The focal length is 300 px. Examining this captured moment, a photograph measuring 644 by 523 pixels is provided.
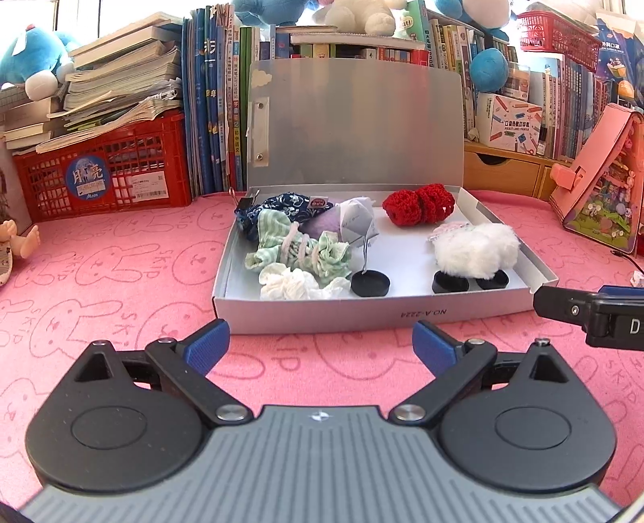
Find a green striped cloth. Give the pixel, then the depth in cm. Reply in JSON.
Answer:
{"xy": [300, 252], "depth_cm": 24.6}

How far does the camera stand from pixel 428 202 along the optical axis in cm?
33.8

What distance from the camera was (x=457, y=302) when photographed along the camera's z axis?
8.03 inches

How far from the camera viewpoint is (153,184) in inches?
15.34

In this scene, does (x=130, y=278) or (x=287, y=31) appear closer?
(x=130, y=278)

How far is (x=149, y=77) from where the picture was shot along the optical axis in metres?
0.30

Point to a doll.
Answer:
[18,246]

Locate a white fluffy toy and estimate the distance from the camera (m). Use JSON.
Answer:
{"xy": [474, 250], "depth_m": 0.232}

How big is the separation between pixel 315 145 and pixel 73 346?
370 mm

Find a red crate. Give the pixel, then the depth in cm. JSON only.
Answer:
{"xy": [105, 173], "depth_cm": 37.1}

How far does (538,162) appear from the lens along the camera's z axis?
16.98 inches

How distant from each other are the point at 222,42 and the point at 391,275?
0.37 meters

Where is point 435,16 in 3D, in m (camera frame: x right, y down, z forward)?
(0.193, -0.404, 0.368)

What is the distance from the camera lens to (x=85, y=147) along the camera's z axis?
0.34m

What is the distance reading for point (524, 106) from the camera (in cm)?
38.9

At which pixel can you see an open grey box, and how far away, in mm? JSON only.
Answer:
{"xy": [386, 316], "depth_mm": 205}

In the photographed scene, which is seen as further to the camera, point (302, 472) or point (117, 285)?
point (117, 285)

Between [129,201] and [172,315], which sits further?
[129,201]

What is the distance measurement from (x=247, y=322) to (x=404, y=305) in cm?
10.9

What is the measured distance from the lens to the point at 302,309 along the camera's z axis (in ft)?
0.64

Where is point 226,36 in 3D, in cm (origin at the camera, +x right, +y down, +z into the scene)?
(-13.1, -29.5, 31.8)

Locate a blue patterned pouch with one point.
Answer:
(282,205)
